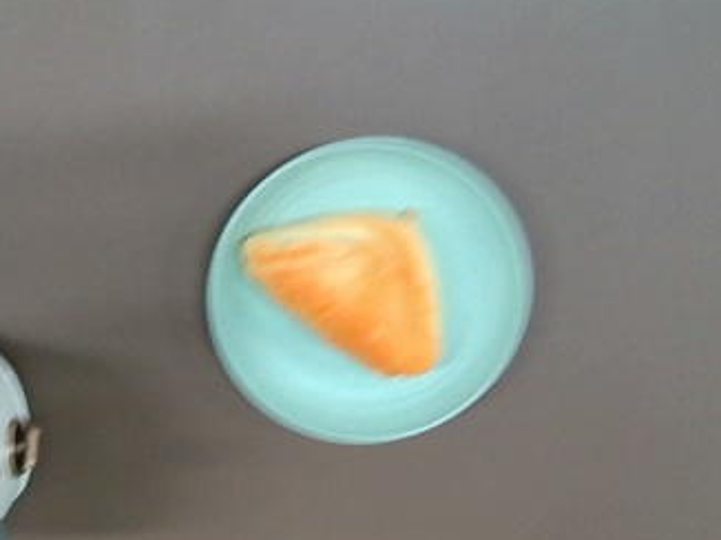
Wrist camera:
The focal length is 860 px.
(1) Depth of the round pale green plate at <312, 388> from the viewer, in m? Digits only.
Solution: 0.577
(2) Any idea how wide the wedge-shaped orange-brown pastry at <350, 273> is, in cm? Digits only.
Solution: 10.3
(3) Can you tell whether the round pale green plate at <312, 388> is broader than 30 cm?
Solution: No.
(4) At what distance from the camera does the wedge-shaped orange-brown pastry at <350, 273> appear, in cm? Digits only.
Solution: 50.8
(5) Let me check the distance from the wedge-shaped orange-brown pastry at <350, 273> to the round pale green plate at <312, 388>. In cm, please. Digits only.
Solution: 10.1
